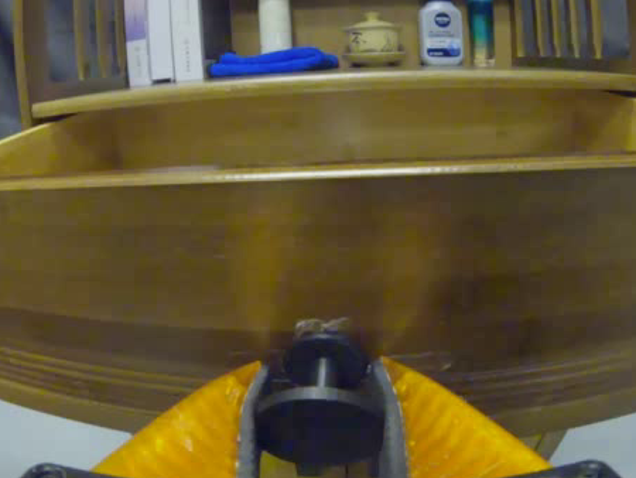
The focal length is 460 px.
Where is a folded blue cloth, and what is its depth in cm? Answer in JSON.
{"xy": [272, 62], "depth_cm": 52.2}
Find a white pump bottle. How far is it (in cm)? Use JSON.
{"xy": [274, 7], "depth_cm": 58.8}
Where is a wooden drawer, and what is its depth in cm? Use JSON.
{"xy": [344, 249], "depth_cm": 14.0}
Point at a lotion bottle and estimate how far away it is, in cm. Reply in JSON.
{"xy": [441, 26], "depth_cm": 59.2}
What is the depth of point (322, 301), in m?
0.145
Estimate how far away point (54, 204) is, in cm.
13.8
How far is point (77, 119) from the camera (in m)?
0.349
